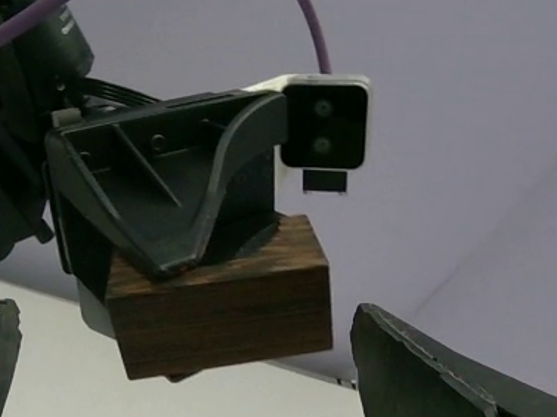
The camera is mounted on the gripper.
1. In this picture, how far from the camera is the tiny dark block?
It's about 160 mm away.
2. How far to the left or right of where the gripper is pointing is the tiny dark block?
I'd say 20 mm to the right.
